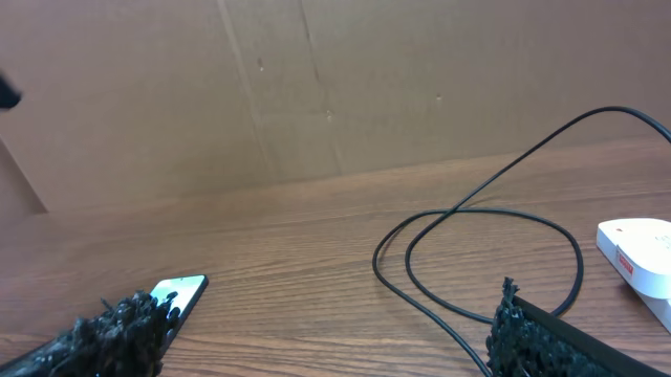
Query: gripper pushed 50 cm where it points... still short of the phone @ (190, 286)?
Result: no
Query: What left-right shift would put the TCP in line with the phone @ (190, 286)?
Result: left: 18.1 cm
